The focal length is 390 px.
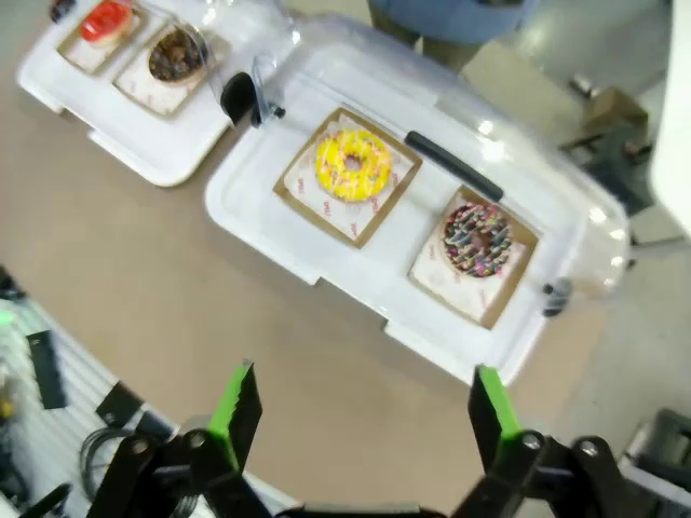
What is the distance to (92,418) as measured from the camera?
22.77 inches

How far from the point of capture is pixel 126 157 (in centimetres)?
45.6

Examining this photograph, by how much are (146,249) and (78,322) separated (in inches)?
5.99

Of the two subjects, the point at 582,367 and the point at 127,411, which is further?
the point at 127,411

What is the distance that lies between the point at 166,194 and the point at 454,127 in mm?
405

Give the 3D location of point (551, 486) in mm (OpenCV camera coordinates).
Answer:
(55, 59, 84)

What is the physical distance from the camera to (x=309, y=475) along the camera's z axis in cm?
47.5

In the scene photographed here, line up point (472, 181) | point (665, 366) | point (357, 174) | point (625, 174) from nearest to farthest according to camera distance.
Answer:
point (472, 181) < point (357, 174) < point (625, 174) < point (665, 366)

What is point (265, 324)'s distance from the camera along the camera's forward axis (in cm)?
48.5

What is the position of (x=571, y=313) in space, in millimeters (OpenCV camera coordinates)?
(333, 67, 515)

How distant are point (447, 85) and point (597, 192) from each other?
11.29 inches

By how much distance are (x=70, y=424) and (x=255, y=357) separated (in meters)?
0.464

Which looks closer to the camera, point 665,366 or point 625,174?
point 625,174

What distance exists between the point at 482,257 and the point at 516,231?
2.53 inches

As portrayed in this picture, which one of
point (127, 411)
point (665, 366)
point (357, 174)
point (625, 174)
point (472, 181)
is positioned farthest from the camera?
point (665, 366)

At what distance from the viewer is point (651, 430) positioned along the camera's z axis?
4.703 ft

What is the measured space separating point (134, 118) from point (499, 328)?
590 mm

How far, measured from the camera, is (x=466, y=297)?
49.8 centimetres

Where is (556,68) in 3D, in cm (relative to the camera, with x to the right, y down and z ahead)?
(102.2, -97.7, 154.8)

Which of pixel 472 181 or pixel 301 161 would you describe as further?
pixel 301 161

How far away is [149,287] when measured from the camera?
475 millimetres

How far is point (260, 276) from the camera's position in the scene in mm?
488

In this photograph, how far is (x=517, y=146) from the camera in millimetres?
513
